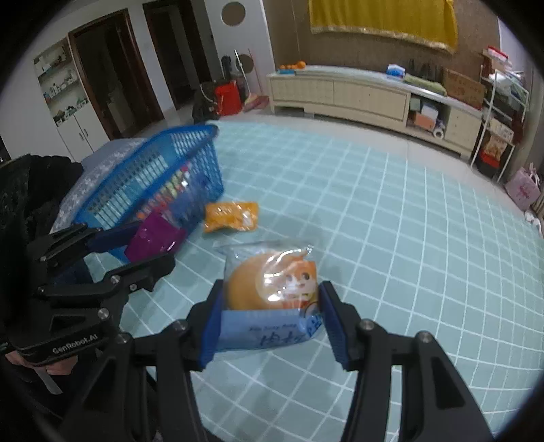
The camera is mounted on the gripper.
the blue label located at x=258, y=328 z-depth: 9.1 cm
distance camera to the red bag located at x=226, y=94: 159.2 cm
the surface at x=260, y=334 z distance from camera: 9.1 cm
measured depth of the surface at x=402, y=159: 37.1 cm
z offset the surface at x=169, y=119 from the surface at x=291, y=347: 202.8 cm
